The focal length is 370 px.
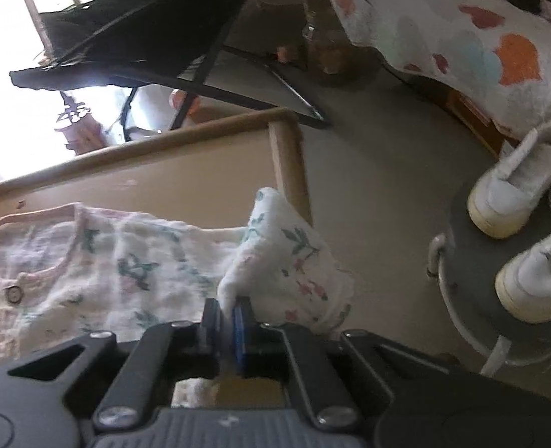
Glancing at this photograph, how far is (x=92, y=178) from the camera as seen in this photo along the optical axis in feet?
1.044

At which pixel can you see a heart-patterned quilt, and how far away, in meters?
(457, 22), 0.557 meters

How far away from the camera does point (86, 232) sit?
26.6 cm

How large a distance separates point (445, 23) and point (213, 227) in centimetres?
61.9

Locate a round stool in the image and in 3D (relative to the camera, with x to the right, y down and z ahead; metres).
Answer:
[483,309], at (0.260, 0.104, 0.403)

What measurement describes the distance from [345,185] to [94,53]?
61.4cm

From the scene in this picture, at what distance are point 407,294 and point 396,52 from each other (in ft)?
1.742

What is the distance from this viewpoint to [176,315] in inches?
8.38

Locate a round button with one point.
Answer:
(14, 294)

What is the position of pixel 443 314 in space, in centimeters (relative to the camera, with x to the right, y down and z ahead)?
(31.4, 16.5, 62.5)

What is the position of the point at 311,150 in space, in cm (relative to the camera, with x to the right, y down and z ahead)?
(9.4, -18.7, 94.7)

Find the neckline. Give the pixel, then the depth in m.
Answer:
(31, 224), 0.289 m

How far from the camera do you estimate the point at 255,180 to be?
278 millimetres

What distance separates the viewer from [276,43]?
1.225 metres

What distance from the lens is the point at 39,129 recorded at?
53.23 inches

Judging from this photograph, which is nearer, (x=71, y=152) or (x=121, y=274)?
(x=121, y=274)

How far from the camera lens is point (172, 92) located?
3.681 ft

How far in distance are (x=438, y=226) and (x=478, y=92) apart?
29.4 centimetres

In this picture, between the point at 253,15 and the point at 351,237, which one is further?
the point at 253,15

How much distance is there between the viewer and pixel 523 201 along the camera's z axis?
410 millimetres
